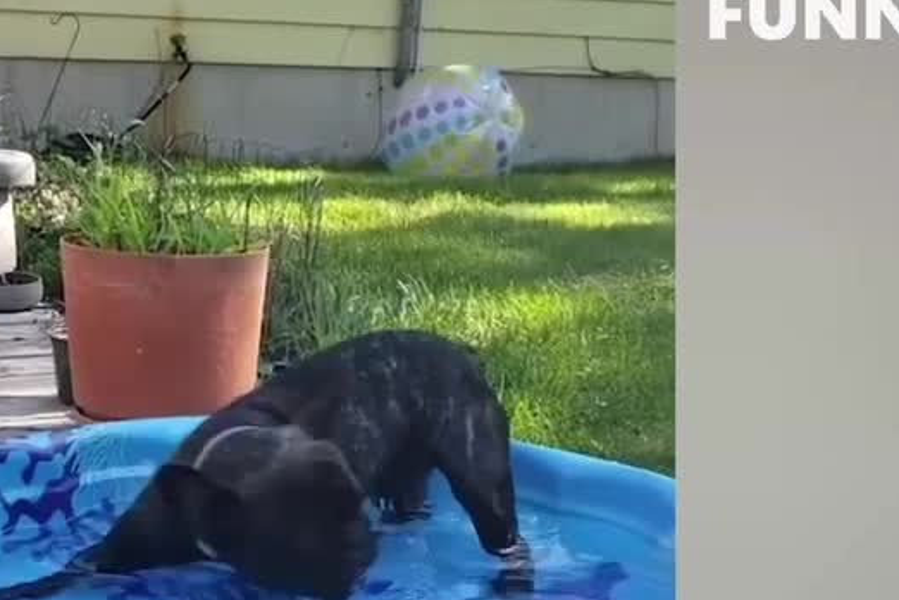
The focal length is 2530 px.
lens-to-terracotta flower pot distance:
4.37 m
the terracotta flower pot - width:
0.34 m
